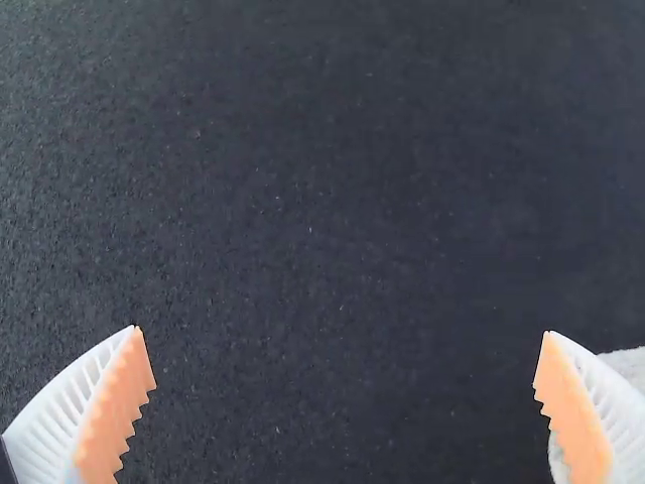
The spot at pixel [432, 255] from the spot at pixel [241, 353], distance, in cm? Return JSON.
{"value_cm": 9.4}
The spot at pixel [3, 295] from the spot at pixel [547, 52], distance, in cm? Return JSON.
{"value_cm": 33.9}
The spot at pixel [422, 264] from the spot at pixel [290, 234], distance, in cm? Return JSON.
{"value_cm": 5.9}
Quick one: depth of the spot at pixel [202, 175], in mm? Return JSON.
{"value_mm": 251}
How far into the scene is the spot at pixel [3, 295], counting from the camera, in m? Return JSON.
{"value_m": 0.217}
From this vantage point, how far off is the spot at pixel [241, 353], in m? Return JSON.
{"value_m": 0.221}
